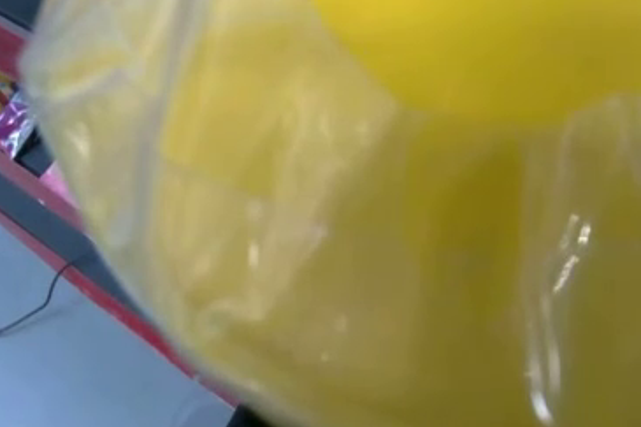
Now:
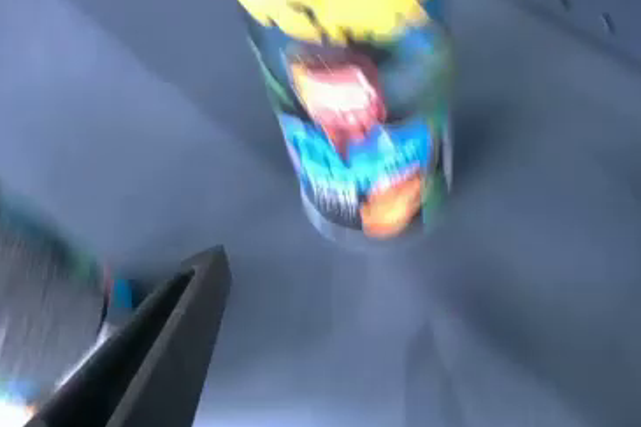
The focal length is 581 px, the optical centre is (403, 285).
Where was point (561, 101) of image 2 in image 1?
out of view
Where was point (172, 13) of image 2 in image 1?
out of view
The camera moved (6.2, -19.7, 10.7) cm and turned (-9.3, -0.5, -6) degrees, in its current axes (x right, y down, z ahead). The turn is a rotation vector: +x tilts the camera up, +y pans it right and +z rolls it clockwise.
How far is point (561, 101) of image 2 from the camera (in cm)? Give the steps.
Same point in image 1: out of view, so can't triangulate
Estimated depth ≈ 27.3 cm
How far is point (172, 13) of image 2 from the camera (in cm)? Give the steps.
Same point in image 1: out of view, so can't triangulate
Estimated depth ≈ 30.4 cm
